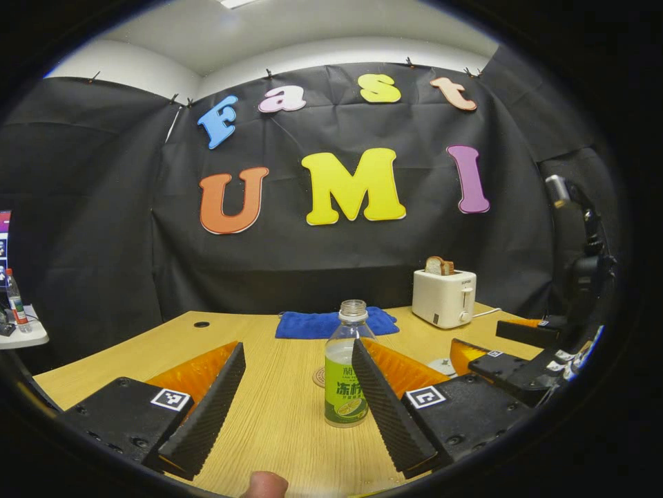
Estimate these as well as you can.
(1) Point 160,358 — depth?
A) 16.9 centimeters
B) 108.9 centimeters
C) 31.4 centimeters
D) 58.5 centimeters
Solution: C)
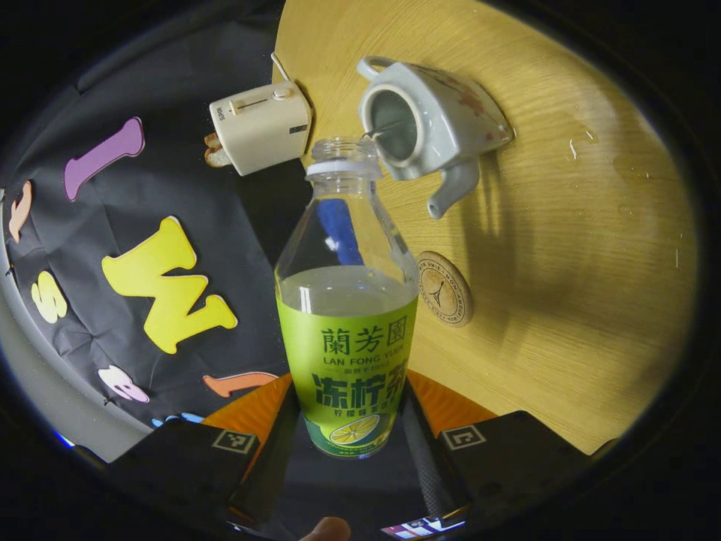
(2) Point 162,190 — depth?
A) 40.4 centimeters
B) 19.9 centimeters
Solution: A)
